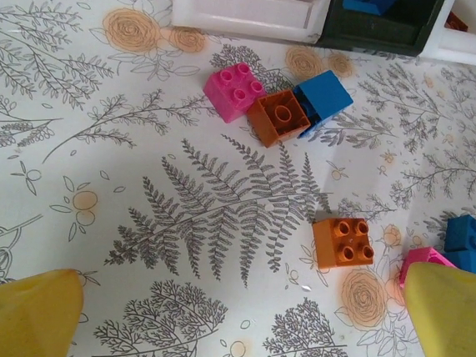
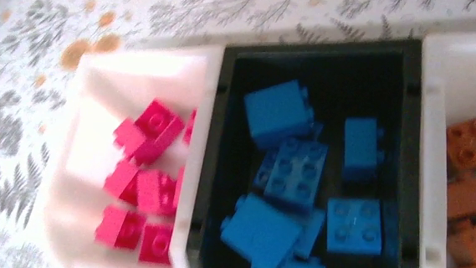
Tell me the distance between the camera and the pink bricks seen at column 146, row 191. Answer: 0.259 m
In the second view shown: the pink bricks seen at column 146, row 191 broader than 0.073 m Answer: no
